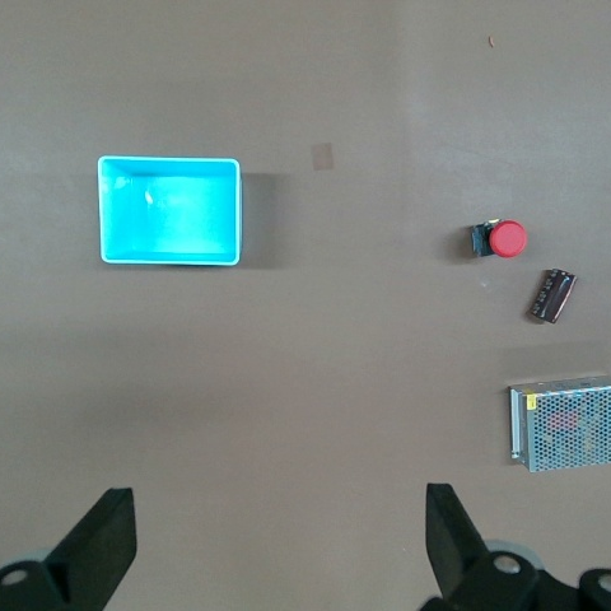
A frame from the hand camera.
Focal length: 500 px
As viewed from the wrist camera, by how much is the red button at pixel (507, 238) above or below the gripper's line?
106 millimetres up.

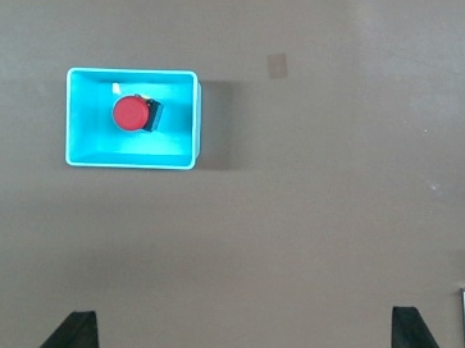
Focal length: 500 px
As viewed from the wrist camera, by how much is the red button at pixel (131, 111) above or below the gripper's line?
53 millimetres up.

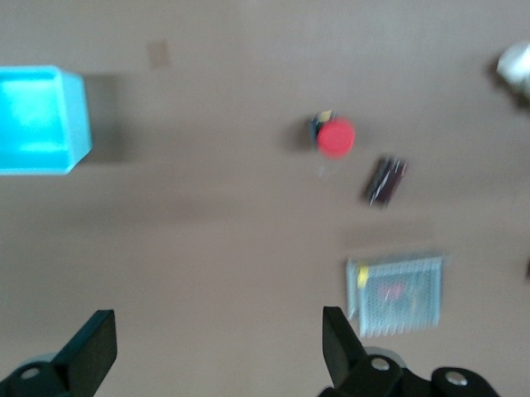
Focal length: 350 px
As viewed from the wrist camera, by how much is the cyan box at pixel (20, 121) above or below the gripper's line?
115 millimetres up.

